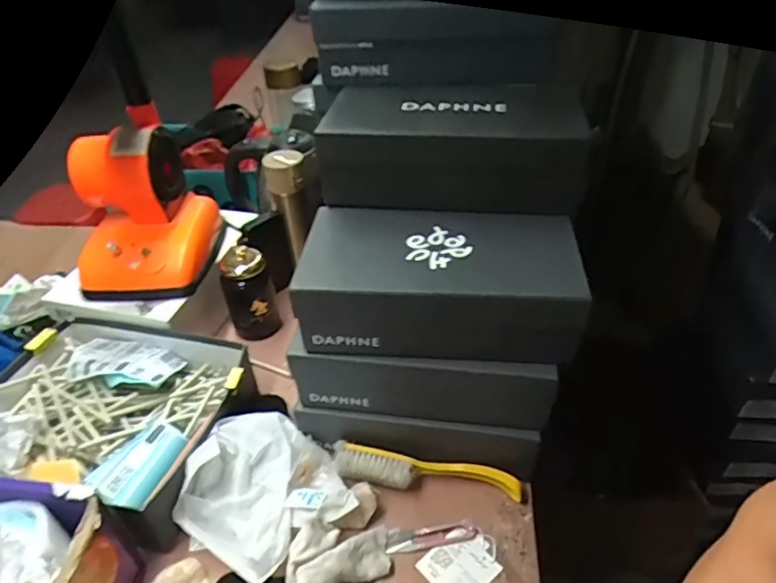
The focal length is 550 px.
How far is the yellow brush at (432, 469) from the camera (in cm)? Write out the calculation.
Edge pixels: (344, 443), (523, 497)
True size parallel to the image plane ≈ 23.0 cm
Size in pixels = sqrt((523 - 344)^2 + (497 - 443)^2) = 187 px
Distance from the camera = focal length * true size / size in pixels = 550 * 23.0 / 187 = 67.6 cm
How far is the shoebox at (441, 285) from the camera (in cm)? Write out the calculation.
Edge pixels: (290, 283), (591, 295)
True size parallel to the image plane ≈ 33.6 cm
Size in pixels = sqrt((591 - 290)^2 + (295 - 283)^2) = 301 px
Distance from the camera = focal length * true size / size in pixels = 550 * 33.6 / 301 = 61.4 cm
